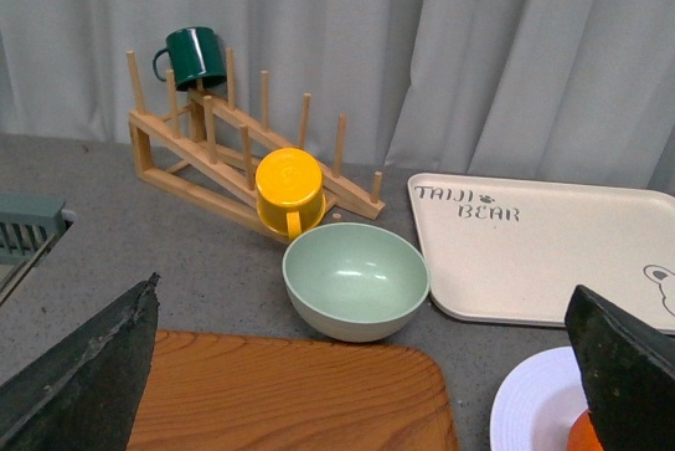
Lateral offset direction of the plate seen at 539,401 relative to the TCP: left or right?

right

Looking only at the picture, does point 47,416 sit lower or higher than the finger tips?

lower

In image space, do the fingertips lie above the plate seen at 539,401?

yes

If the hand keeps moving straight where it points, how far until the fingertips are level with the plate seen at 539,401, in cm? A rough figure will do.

about 18 centimetres

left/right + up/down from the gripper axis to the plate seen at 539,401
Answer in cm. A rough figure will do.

right: 17 centimetres / down: 26 centimetres

